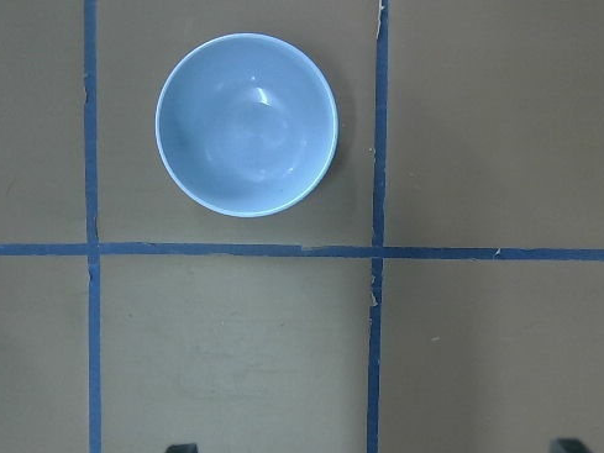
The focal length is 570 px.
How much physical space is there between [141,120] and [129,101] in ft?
0.060

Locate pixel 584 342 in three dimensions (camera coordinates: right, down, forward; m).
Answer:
(0.242, 0.099, 0.478)

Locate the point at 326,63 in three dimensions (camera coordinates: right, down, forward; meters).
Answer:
(0.021, -0.135, 0.482)

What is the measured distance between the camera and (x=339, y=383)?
1.609 ft

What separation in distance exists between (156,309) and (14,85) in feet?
0.730

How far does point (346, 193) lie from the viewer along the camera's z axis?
0.484m

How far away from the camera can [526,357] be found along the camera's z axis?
481mm

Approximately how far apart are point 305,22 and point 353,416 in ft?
1.104

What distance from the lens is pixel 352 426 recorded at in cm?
49.1

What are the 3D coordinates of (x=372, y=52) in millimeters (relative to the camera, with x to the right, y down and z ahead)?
(59, -144, 479)

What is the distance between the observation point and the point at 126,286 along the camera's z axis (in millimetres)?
497

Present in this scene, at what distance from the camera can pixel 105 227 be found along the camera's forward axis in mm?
497

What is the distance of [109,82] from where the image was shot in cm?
49.2

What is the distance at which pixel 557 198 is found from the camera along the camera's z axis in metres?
0.475

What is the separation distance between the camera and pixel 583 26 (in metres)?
0.470

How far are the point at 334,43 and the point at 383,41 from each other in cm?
4.1

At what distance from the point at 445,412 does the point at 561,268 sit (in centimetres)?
15.9

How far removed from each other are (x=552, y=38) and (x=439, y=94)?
0.103 metres
